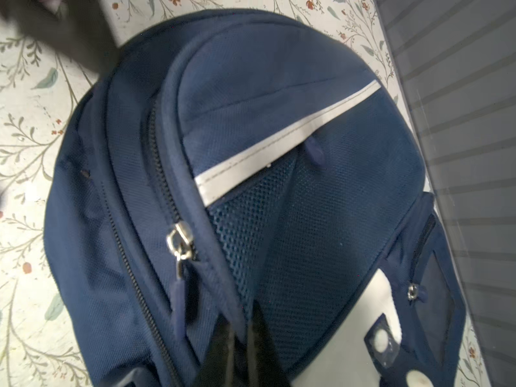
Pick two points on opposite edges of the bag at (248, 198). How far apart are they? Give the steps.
Physical span ≈ 31.4 cm
Opposite edges: (48, 198), (432, 198)
Apparent span = 432 − 48 = 384 px
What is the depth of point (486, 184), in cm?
36.7
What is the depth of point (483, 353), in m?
0.404
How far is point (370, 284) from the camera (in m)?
0.151
